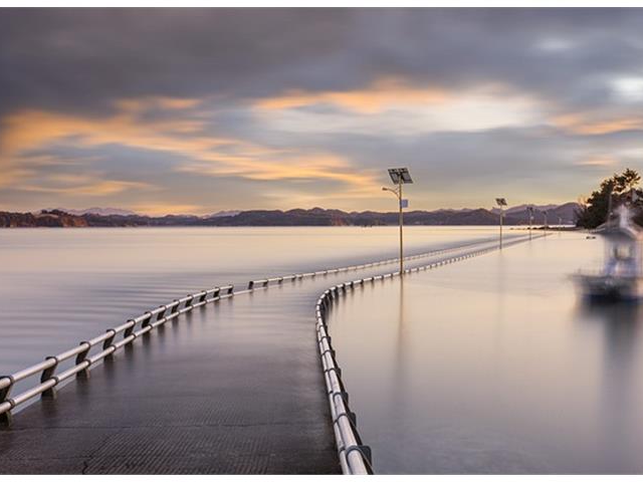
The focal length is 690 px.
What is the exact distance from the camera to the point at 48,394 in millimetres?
11413

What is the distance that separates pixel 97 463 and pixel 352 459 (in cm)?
322

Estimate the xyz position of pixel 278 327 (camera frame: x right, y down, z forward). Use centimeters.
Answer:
(-125, 254, 2026)

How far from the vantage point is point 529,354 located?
20516mm

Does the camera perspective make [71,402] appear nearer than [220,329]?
Yes

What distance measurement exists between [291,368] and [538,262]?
55.5 meters

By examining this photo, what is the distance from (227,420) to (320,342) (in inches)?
169

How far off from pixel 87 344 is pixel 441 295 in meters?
24.4

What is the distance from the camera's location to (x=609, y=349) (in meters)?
21.6

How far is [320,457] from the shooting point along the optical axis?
8391 mm

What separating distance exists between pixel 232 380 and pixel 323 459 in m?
4.88

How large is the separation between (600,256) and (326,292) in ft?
182

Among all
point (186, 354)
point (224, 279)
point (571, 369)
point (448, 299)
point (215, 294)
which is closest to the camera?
point (186, 354)

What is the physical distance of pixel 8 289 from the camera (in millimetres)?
48977

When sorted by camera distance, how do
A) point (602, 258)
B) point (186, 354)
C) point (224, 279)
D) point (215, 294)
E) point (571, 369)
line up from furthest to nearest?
point (602, 258) → point (224, 279) → point (215, 294) → point (571, 369) → point (186, 354)

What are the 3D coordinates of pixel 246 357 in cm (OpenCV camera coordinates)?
(-165, 258, 1524)

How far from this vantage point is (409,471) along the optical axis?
1046 cm

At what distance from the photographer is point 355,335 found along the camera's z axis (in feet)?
73.8

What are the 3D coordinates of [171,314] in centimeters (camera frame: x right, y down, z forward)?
(-473, 233, 2186)

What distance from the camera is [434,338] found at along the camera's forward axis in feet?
75.1

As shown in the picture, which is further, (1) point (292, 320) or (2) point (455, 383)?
(1) point (292, 320)

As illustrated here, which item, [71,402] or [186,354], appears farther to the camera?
[186,354]

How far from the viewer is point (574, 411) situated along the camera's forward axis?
1441 cm
